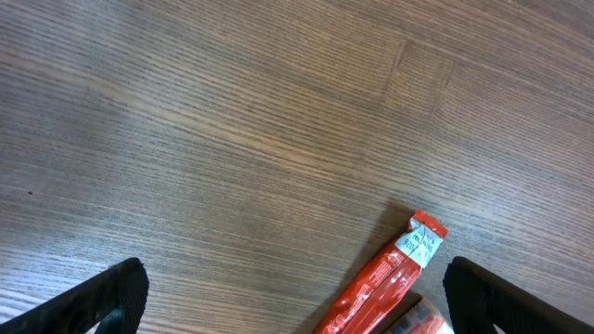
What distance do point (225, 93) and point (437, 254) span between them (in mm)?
182

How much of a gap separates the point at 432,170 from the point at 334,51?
0.340 ft

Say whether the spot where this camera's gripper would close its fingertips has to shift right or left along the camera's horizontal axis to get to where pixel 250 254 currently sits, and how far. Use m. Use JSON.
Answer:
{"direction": "left", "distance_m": 0.030}

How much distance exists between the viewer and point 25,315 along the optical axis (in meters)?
0.061

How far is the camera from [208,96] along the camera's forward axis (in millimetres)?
177

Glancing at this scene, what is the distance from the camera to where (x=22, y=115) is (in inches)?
6.44

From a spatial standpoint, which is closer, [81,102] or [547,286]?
[81,102]

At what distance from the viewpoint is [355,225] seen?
7.98 inches

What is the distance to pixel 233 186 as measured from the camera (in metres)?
0.187

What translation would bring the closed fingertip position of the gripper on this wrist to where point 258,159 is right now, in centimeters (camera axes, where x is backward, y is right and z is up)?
(-9.2, -2.4, 3.9)

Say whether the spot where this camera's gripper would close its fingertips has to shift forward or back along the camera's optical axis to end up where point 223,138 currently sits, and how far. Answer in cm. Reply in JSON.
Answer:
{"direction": "forward", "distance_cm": 8.7}

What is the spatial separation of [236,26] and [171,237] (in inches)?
5.21

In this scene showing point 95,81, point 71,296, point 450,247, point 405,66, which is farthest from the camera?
point 450,247

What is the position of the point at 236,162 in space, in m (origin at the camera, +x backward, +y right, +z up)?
(-0.185, -0.038, 0.003)

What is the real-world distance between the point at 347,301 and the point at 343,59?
0.157 meters

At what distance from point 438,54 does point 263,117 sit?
12.2 centimetres

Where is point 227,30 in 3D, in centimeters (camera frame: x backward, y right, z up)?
(-17.4, -4.1, 8.0)

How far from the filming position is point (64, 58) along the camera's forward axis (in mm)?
163

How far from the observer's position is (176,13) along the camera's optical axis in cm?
16.9

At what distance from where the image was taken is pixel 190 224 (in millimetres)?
185

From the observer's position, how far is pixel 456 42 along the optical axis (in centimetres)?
19.7

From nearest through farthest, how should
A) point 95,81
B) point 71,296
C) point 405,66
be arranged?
point 71,296
point 95,81
point 405,66

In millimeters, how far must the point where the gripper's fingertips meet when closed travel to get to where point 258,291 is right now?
117

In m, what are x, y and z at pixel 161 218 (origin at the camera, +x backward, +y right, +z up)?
(-0.182, -0.083, -0.031)

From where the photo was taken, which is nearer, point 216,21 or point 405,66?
point 216,21
